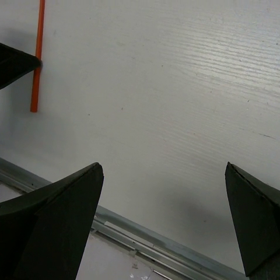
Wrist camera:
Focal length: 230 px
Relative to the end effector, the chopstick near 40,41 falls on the left.
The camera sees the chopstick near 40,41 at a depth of 31.3 cm.
